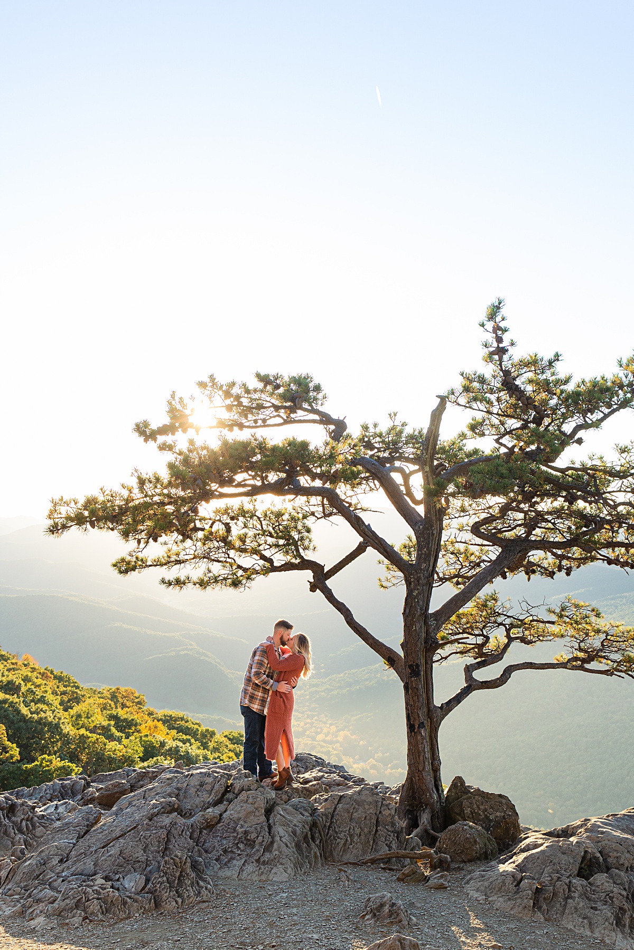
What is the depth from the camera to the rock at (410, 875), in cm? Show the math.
Edges: (396, 877), (426, 875)
True size parallel to the image plane: about 31.6 cm
Size in pixels = sqrt((426 - 396)^2 + (877 - 875)^2) = 30 px
Focal length: about 600 px
Distance from the camera = focal length * true size / size in pixels = 600 * 31.6 / 30 = 632.0 cm
